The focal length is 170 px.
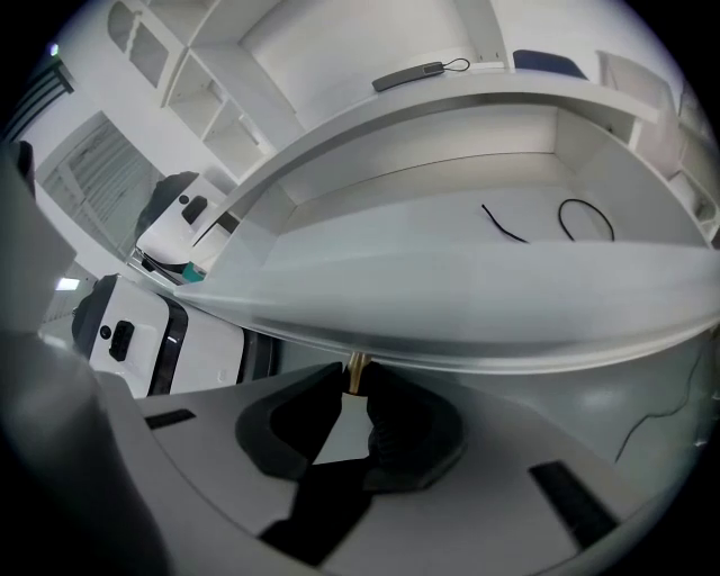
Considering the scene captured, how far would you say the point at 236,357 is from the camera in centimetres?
79.2

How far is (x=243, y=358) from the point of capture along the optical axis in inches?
32.66

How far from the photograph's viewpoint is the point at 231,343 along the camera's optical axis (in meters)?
0.80

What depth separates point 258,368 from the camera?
77.5cm

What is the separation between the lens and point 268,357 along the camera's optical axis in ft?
2.84

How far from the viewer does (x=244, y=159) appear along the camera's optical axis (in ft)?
1.91

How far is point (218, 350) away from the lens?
71.5cm

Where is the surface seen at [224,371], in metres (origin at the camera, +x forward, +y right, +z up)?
(0.689, -0.694, -0.458)

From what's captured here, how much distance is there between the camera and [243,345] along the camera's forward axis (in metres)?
0.86

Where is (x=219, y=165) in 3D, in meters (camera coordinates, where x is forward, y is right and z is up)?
(0.510, -0.582, 0.495)

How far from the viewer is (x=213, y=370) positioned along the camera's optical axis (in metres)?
0.64

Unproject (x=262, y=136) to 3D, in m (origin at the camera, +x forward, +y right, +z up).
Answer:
(0.406, -0.310, 0.477)
